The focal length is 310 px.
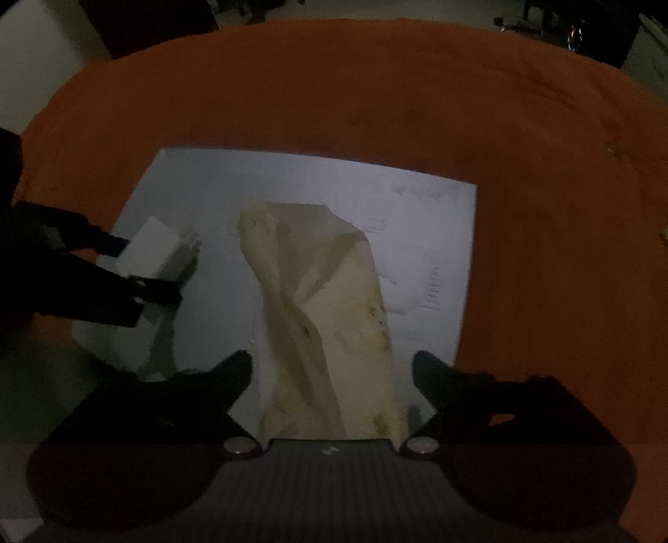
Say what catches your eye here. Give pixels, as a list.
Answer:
- orange cloth [543, 209]
- crumpled yellowish paper [330, 318]
- sheet [418, 217]

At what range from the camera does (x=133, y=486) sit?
0.128 ft

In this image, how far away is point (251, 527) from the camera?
0.123ft

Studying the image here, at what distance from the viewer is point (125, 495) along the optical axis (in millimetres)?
36

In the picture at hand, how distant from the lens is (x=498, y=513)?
36 mm

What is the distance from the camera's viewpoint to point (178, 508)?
0.037 metres

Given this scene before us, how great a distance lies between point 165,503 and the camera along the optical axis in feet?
0.123
